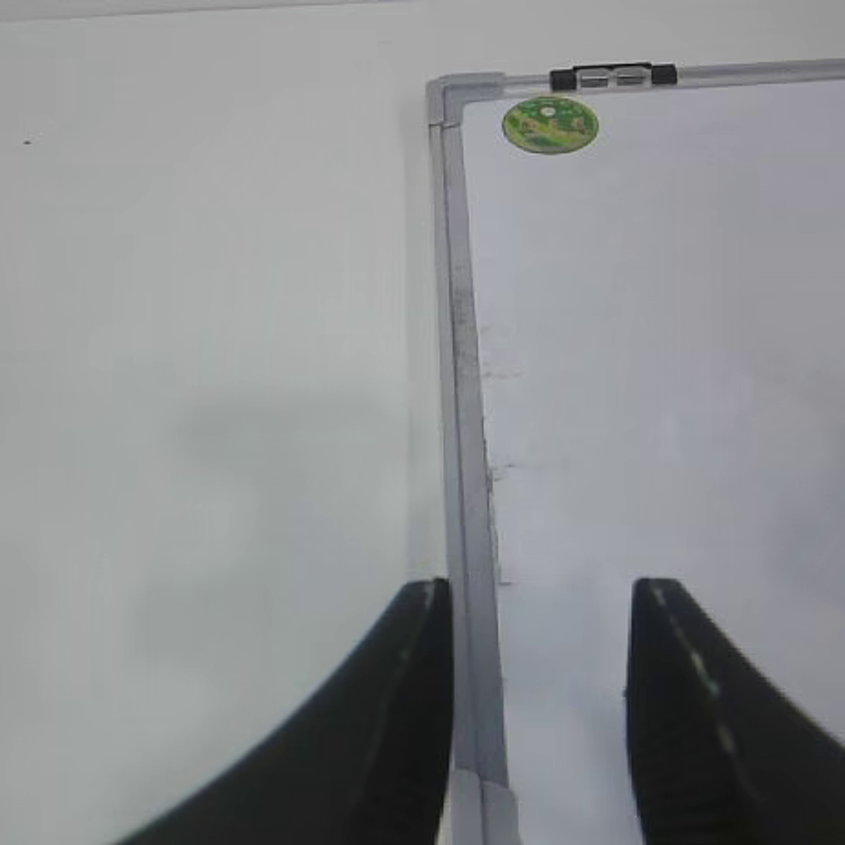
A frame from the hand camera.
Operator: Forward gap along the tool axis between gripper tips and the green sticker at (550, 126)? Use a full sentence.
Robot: Depth-wise, along the approach, the green sticker at (550, 126) lies in front of the fingers by 445 mm.
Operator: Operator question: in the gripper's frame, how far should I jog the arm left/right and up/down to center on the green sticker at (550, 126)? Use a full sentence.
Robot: In the tool frame, pointing the fingers straight at the green sticker at (550, 126) calls for a shift of 9 mm to the right and 41 mm up.
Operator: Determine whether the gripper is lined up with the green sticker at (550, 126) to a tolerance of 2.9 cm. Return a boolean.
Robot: False
